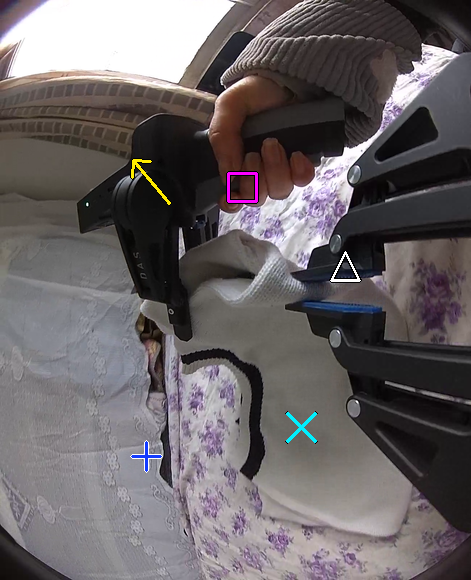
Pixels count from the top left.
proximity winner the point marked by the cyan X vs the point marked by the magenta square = The point marked by the magenta square.
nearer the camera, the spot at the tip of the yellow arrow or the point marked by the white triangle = The point marked by the white triangle.
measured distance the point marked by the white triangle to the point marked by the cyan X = 197 mm.
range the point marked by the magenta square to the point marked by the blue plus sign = 668 mm.
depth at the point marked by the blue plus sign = 456 mm.
